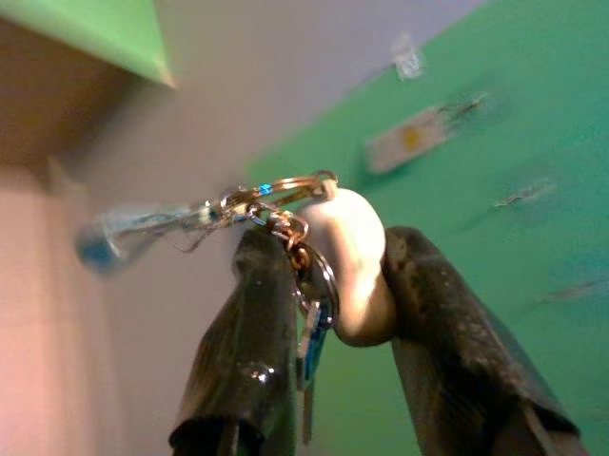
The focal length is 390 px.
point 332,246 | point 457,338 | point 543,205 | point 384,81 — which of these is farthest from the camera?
point 384,81

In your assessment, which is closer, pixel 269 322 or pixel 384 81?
pixel 269 322

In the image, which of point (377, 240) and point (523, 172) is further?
point (523, 172)

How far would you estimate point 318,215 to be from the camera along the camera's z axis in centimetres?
8.5

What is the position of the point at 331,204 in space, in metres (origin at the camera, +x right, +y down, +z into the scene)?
(0.008, -0.004, 0.086)

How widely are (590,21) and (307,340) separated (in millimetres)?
402

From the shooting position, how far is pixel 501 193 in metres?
0.345

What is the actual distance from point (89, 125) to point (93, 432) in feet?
2.087

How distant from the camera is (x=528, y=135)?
13.33 inches

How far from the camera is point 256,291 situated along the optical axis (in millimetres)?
68

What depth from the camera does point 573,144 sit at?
0.320 metres

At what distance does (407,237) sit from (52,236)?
3.090ft

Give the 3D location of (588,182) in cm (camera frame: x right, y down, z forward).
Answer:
(23.9, -3.4, 31.0)

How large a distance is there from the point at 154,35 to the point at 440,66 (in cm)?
58.1

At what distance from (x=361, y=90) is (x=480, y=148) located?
0.158 metres

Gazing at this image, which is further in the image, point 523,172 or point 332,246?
point 523,172

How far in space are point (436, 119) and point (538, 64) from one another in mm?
97

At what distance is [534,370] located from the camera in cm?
6.0

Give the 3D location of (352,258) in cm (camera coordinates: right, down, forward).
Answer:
(1.1, 0.7, 7.8)

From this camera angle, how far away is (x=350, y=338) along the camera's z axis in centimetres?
7.9

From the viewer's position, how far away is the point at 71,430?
30.74 inches

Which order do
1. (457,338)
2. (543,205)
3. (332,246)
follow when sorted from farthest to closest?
1. (543,205)
2. (332,246)
3. (457,338)

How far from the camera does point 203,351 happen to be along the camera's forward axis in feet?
0.208
